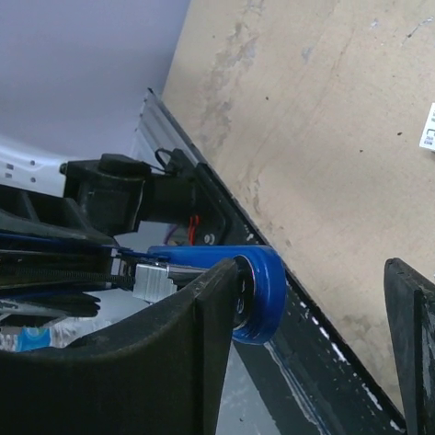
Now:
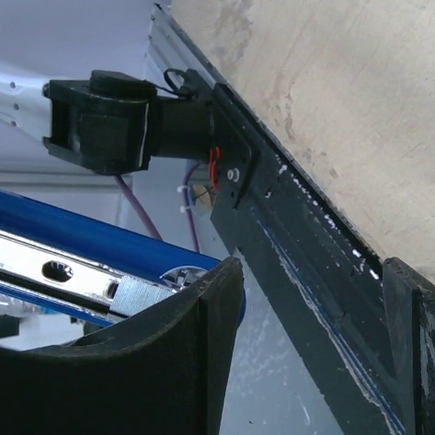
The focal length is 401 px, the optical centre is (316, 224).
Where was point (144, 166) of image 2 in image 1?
[135, 229]
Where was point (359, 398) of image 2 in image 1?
[301, 419]
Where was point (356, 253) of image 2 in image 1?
[303, 304]
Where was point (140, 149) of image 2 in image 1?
[134, 216]
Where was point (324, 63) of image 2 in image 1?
[284, 161]
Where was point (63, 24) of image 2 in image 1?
[68, 103]
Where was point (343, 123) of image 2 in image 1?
[296, 206]
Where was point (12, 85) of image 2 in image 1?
[32, 163]
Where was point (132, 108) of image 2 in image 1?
[133, 185]
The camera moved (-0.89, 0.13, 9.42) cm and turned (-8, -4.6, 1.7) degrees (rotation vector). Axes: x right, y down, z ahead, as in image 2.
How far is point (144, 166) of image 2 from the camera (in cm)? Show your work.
Match in image 1: (135, 229)
Lens distortion: small
Without the rotation = (135, 229) rotated by (8, 4.6, -1.7) degrees = (171, 178)
Shift in x = 171 - 144 = 27 px
Pixels from centre = 171 - 316 = -145 px
Depth = (focal length * move right - pixels from centre * move ahead) / shift = (401 * (-0.89) - (-145) * 9.42) / 27 = (-356.89 - (-1365.9)) / 27 = 1009.01 / 27 = 37.4 cm
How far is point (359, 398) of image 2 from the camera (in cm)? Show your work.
Match in image 1: (301, 419)
Lens distortion: small
Without the rotation = (301, 419) rotated by (8, 4.6, -1.7) degrees = (338, 354)
Shift in y = 354 - 398 = -44 px
Pixels from centre = 354 - 224 = 130 px
Depth = (focal length * move down - pixels from centre * move ahead) / shift = (401 * 0.13 - 130 * 9.42) / (-44) = (52.13 - 1224.6) / (-44) = -1172.47 / (-44) = 26.6 cm
